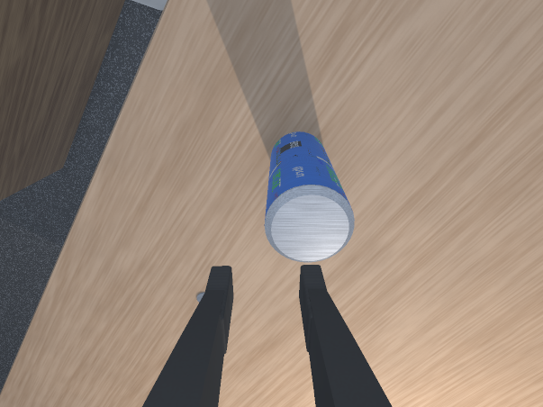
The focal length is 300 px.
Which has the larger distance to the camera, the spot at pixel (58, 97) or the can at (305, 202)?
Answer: the spot at pixel (58, 97)
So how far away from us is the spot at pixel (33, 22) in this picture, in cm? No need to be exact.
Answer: 61 centimetres
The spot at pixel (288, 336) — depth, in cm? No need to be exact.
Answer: 41 centimetres
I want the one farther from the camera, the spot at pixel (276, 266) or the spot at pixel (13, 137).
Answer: the spot at pixel (13, 137)
